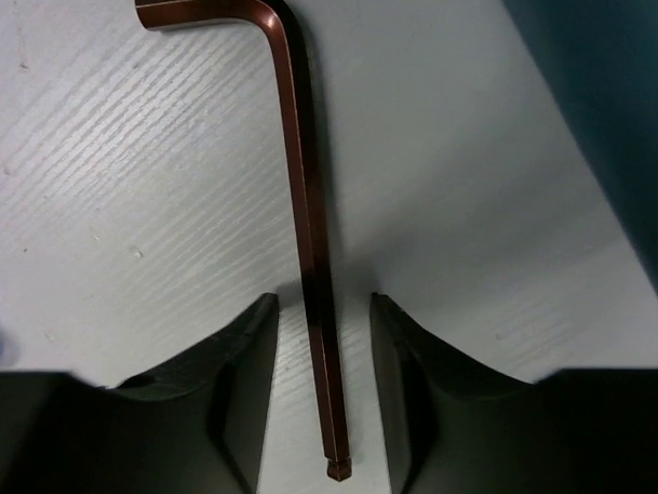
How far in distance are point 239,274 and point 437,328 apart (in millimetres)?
72

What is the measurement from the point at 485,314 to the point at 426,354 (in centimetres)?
6.7

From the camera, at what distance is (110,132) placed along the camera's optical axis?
0.135 meters

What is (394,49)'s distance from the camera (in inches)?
4.87

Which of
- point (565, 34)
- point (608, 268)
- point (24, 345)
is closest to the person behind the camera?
point (565, 34)

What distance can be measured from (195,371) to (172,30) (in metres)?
0.101

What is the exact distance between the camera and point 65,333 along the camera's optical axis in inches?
6.29

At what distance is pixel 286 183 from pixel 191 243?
4.0 cm

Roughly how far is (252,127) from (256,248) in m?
0.040

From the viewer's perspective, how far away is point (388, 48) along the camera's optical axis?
0.406 ft

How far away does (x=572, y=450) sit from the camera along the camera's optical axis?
3.4 cm

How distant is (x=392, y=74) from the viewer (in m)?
0.126

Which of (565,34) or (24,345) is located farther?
(24,345)

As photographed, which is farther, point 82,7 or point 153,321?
point 153,321

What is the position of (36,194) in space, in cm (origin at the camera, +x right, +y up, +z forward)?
(-10.1, 1.8, 14.3)

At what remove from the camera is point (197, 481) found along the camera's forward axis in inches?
2.61

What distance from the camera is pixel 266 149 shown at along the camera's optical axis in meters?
0.135

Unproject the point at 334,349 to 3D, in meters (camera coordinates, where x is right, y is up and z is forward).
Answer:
(0.002, -0.037, 0.153)

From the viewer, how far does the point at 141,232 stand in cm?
14.6

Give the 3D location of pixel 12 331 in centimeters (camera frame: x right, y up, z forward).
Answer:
(-12.2, -3.3, 16.1)

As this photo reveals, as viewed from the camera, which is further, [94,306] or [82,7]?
[94,306]

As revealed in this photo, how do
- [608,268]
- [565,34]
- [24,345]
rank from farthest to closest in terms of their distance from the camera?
[24,345] → [608,268] → [565,34]

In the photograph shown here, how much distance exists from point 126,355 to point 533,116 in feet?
0.538
